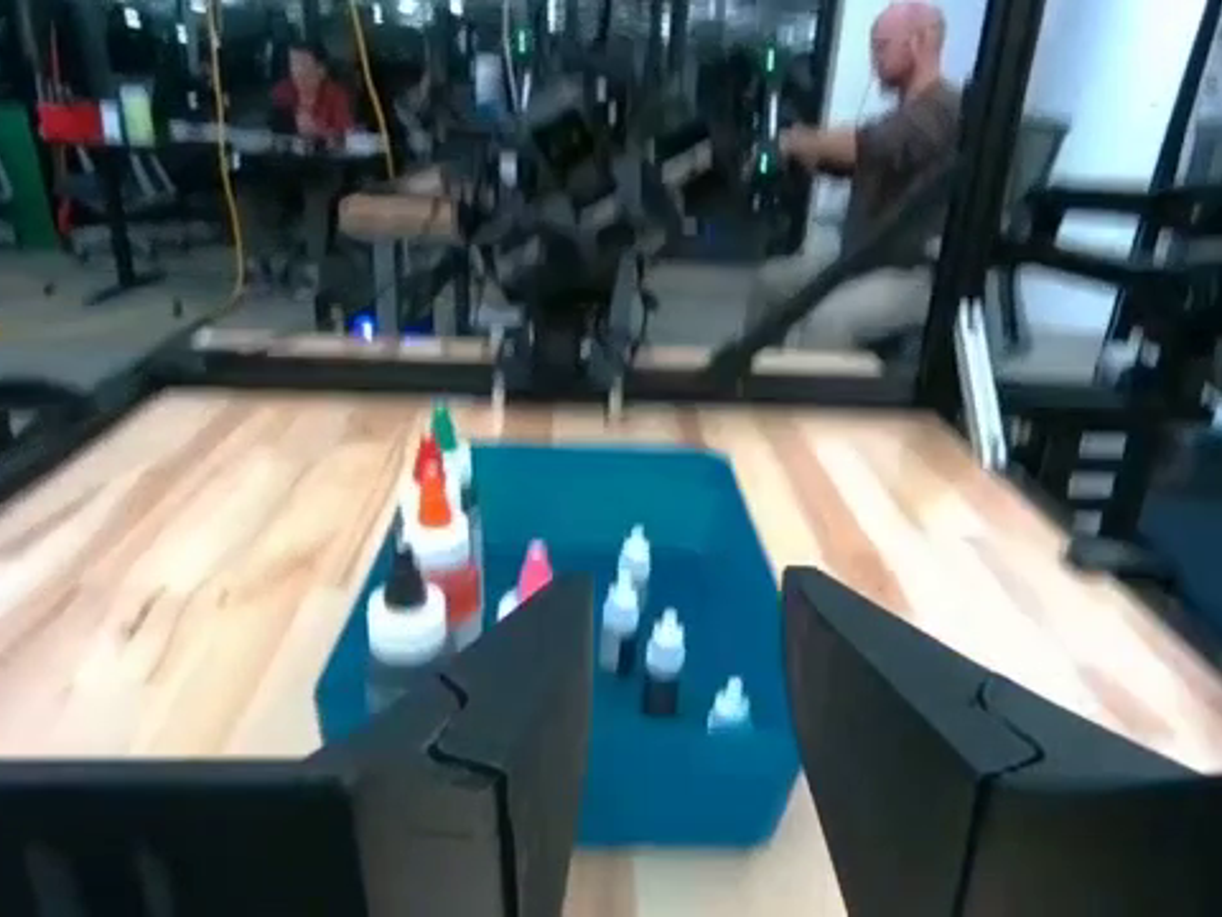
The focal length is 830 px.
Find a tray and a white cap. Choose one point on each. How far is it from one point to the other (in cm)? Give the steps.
Tray: pixel (683, 785), depth ≈ 30.4 cm
White cap: pixel (406, 632), depth ≈ 28.9 cm
Difference across the image ≈ 11.5 cm
Depth difference = 30.4 - 28.9 = 1.5 cm
Distance = √(difference across the image² + depth difference²) = √(11.5² + 1.5²) = 11.6 cm
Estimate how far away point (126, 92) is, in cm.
384.4
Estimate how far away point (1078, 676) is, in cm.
43.7
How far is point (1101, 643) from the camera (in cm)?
46.5
